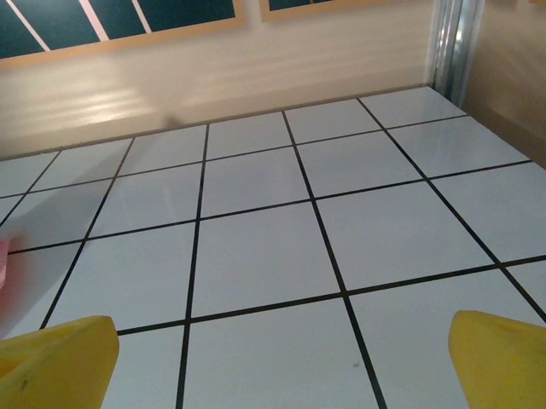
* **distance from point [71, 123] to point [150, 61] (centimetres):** 14.4
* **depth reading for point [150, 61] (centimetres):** 42.7
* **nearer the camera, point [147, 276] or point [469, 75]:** point [147, 276]
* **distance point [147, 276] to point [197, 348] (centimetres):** 7.7
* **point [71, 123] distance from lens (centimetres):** 45.9
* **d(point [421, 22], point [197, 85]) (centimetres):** 30.6
